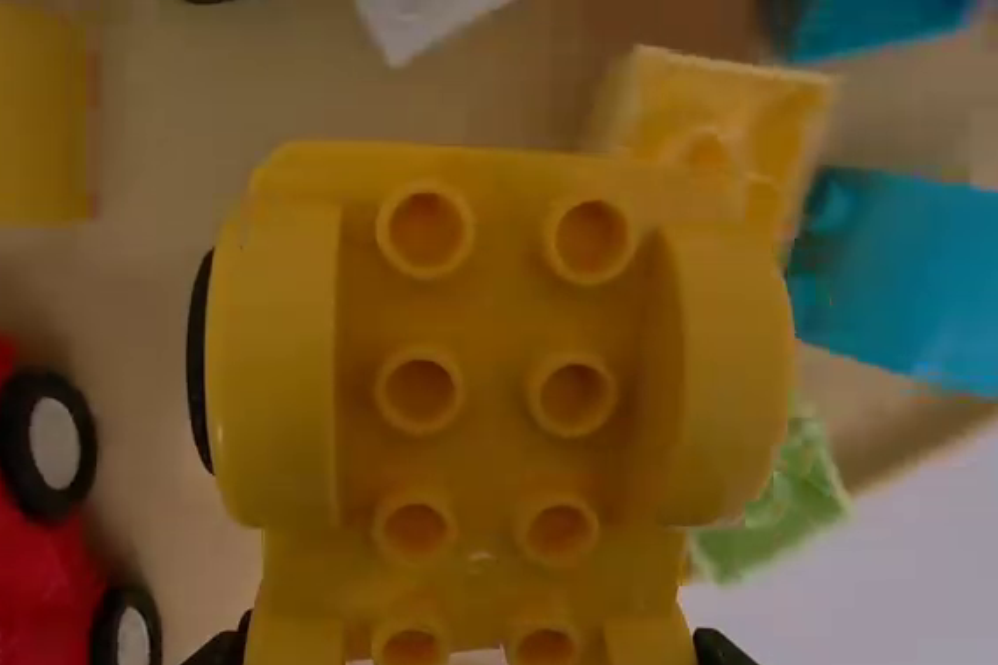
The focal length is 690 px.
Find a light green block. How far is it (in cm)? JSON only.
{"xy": [779, 506], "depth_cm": 13.6}
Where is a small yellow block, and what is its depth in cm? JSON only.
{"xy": [718, 128], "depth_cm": 10.6}
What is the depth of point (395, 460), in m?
0.074
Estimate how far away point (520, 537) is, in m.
0.075
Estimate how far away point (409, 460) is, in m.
0.074
